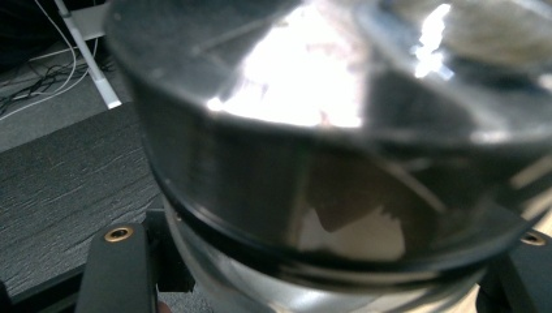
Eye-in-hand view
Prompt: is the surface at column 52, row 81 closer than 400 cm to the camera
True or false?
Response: True

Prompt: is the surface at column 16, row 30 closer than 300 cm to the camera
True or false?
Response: True

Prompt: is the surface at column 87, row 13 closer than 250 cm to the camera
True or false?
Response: True

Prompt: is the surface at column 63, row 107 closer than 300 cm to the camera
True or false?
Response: True

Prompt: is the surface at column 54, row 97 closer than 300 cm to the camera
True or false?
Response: True

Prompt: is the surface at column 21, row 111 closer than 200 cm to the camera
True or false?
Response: True

